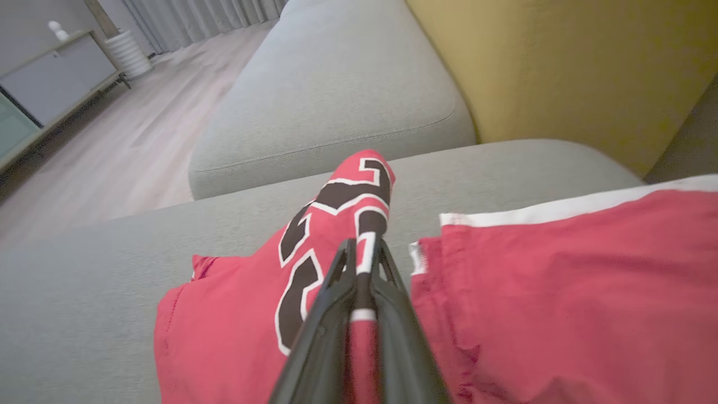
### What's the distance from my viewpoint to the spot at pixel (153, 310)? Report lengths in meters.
0.250 meters

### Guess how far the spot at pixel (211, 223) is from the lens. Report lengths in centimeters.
32.6 centimeters

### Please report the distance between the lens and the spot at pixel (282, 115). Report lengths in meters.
0.514 meters

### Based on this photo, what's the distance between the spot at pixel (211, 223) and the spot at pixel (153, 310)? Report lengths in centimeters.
11.1 centimeters

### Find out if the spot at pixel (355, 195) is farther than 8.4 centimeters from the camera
yes

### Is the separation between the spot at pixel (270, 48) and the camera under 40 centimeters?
no

